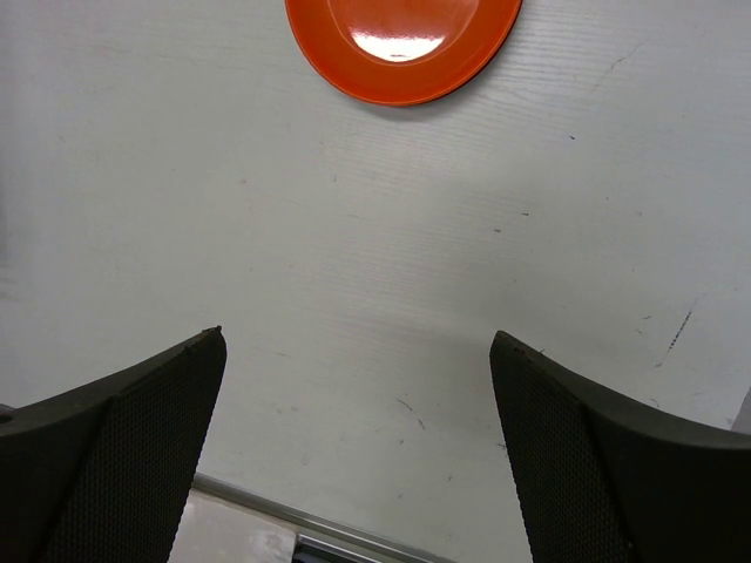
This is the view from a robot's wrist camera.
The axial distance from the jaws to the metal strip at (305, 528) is 0.7 inches.
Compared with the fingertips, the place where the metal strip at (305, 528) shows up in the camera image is lower.
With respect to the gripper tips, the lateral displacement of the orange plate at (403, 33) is 0.9 inches right.
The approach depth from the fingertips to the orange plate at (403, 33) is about 9.5 inches.
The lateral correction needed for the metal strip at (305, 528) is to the left.
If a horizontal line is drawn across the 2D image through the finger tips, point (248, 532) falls below it.
